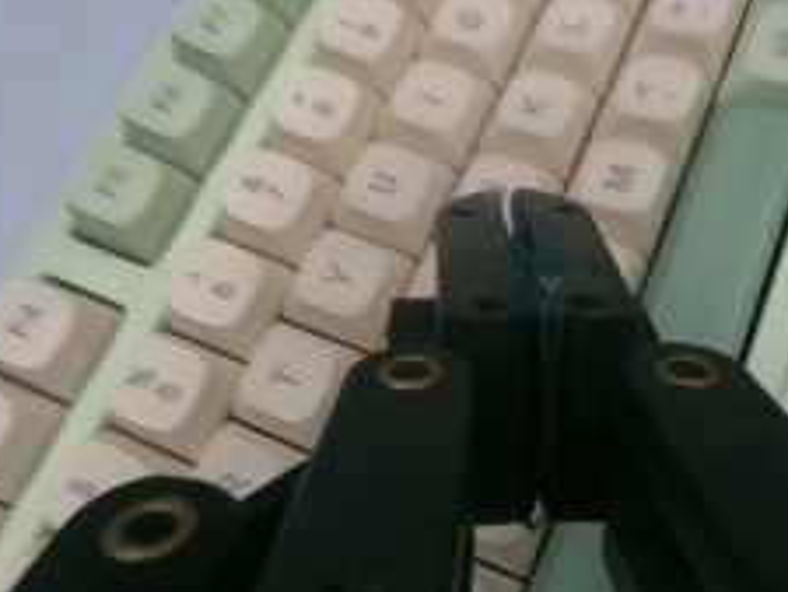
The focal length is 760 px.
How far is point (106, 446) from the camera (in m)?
0.120
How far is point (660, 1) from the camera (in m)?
0.141
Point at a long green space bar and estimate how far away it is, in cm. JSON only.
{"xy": [719, 215], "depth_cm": 12.4}
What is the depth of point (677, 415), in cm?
7.1
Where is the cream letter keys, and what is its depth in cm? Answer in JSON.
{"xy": [390, 197], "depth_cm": 13.3}
